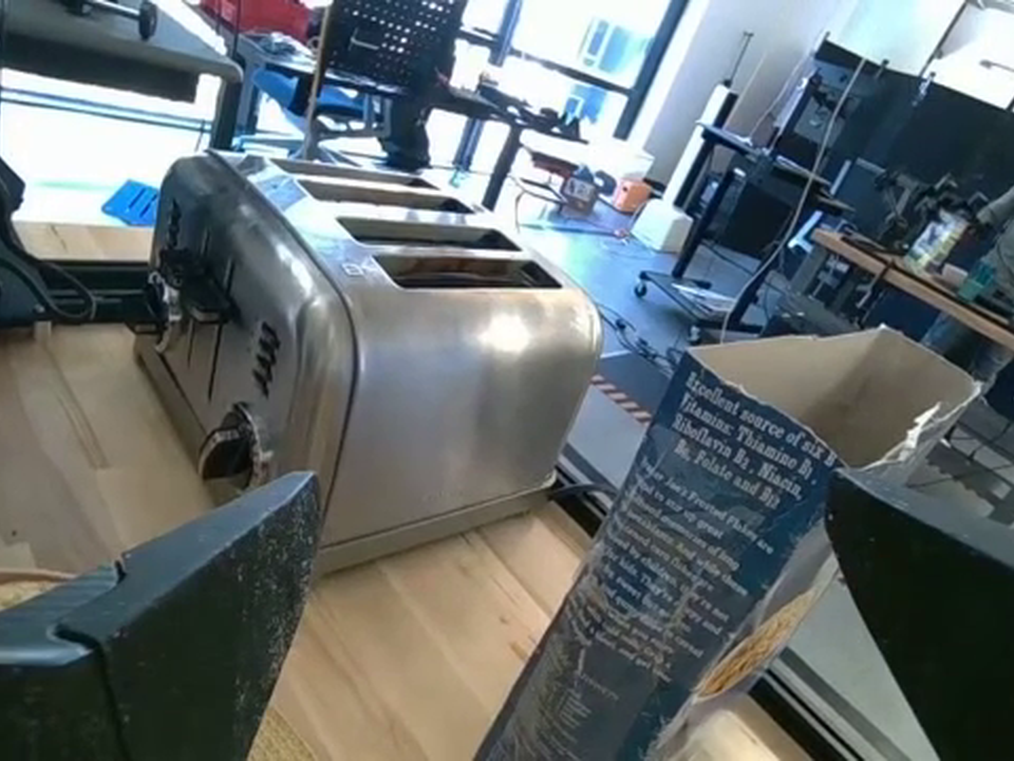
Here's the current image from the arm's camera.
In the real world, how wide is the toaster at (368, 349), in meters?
Approximately 0.342 m
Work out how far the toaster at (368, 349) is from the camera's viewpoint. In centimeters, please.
Approximately 36.3 cm
